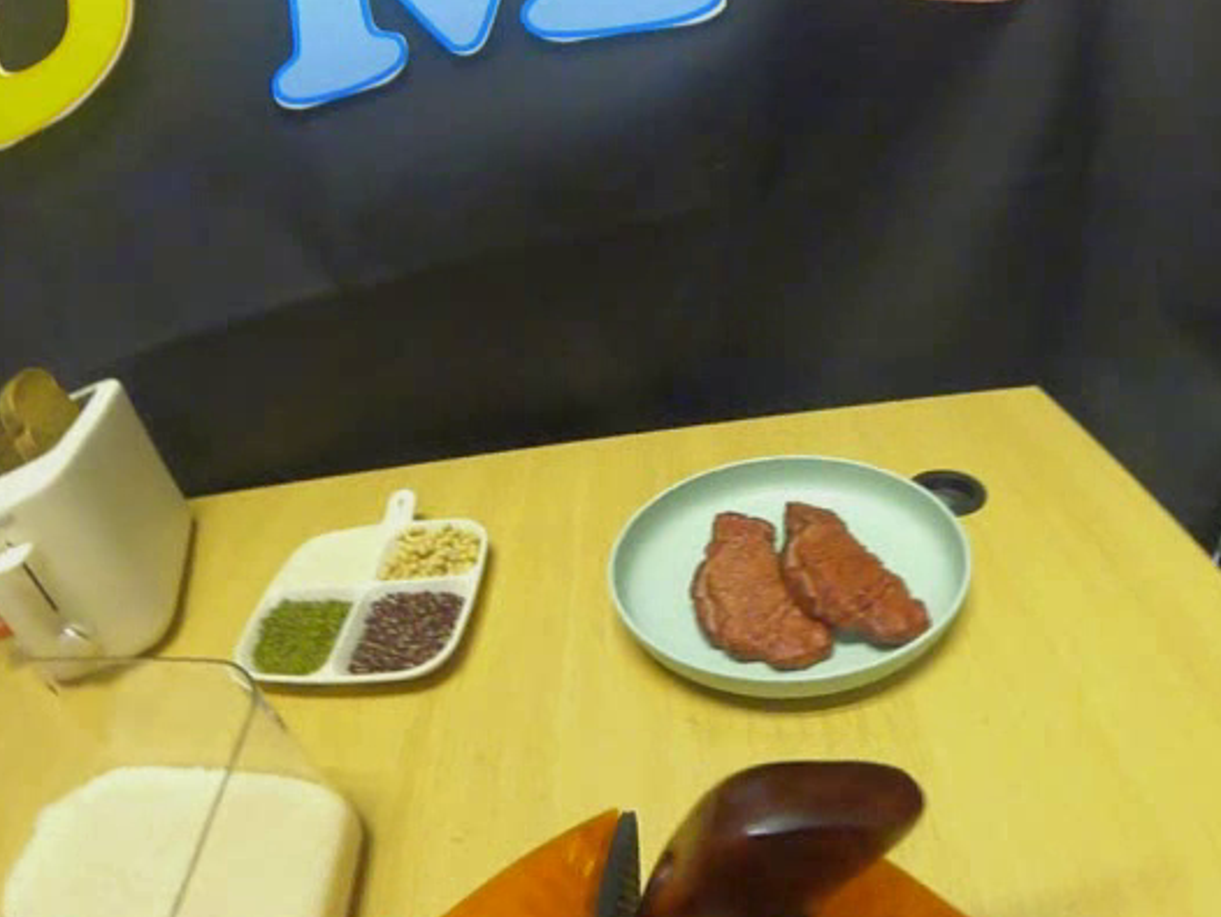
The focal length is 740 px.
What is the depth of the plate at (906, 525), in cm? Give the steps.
Real size ≈ 19.9 cm
Edges: (611, 576), (969, 576)
Size in pixels = 969 - 611 = 358 px
Distance from the camera = focal length * real size / size in pixels = 740 * 19.9 / 358 = 41.1 cm
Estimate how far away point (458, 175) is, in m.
0.480
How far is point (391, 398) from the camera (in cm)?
57.6
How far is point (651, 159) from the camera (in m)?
0.489
